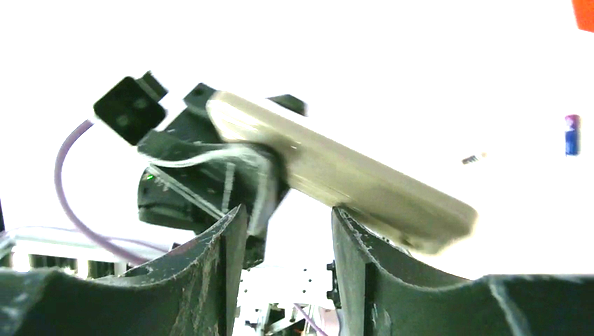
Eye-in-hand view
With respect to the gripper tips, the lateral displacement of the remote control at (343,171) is 2.4 centimeters to the right.
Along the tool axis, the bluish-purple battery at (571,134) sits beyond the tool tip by 13.5 centimeters.
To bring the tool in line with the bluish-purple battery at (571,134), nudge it right.
